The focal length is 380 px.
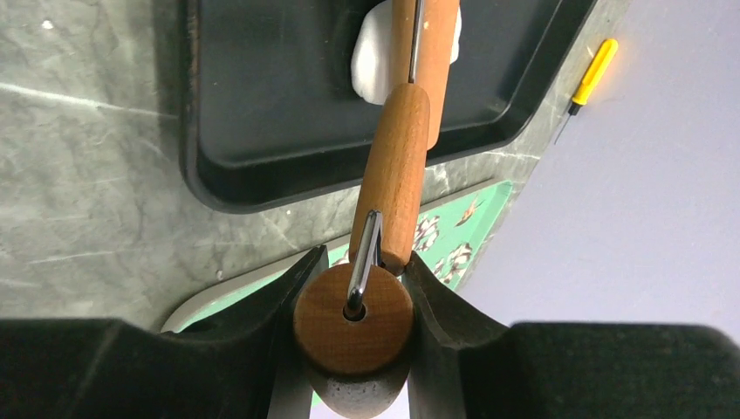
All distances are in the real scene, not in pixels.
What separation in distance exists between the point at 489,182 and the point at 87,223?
41.4 cm

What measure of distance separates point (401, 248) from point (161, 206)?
0.131 m

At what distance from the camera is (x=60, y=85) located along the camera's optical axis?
132 mm

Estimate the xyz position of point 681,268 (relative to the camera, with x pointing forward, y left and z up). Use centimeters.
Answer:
(48.4, -39.4, -7.8)

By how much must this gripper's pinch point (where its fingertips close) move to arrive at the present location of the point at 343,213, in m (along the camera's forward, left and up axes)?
(0.156, 0.021, 0.014)

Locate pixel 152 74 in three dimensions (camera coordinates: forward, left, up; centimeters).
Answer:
(15.0, 9.0, 5.3)

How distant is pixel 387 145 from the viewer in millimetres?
149

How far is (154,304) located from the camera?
0.225 metres

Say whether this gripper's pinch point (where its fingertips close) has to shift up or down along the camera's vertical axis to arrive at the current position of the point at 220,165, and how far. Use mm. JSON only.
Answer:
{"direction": "up", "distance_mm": 41}

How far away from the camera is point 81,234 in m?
0.169

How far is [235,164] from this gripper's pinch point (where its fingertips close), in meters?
0.098

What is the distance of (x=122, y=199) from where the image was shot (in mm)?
172

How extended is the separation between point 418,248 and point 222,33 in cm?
33.2

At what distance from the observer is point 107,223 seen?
17.4 centimetres

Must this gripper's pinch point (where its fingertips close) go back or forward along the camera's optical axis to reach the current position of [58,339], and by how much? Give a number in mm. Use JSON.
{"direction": "back", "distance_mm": 117}

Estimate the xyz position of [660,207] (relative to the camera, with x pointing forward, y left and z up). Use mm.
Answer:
(486, -367, 1)

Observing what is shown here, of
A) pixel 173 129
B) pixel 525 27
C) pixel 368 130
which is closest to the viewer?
pixel 173 129

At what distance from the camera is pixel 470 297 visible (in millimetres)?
763

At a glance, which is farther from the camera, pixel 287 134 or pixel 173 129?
pixel 287 134

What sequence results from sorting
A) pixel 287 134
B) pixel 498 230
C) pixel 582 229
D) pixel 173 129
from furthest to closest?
1. pixel 498 230
2. pixel 582 229
3. pixel 287 134
4. pixel 173 129

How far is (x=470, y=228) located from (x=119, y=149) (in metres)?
0.462

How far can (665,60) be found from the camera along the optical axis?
17.46 inches

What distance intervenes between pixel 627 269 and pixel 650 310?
0.062 m

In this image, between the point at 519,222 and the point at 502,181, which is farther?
the point at 519,222

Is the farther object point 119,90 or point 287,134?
point 287,134

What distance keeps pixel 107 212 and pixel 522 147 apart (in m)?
0.462

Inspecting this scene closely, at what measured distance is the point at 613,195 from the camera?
0.524m
